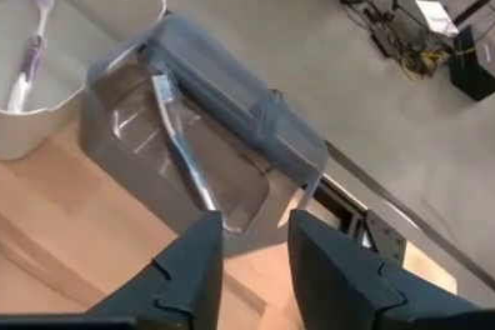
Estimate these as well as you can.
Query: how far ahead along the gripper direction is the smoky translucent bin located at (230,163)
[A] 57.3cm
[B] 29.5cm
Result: [B] 29.5cm
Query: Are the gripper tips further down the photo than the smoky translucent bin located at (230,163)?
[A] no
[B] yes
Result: [B] yes
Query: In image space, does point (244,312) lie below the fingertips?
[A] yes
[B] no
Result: [A] yes
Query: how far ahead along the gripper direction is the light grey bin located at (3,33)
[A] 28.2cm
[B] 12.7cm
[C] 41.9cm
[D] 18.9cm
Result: [A] 28.2cm
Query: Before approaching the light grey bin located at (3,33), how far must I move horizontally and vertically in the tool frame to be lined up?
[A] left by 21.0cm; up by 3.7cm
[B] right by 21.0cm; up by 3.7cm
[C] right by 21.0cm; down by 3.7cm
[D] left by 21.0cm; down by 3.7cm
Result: [A] left by 21.0cm; up by 3.7cm
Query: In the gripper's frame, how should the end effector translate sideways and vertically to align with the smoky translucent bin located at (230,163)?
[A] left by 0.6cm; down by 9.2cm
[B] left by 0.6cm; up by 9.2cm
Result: [A] left by 0.6cm; down by 9.2cm
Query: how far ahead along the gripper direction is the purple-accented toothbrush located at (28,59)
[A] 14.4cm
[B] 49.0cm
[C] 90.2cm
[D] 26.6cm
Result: [D] 26.6cm
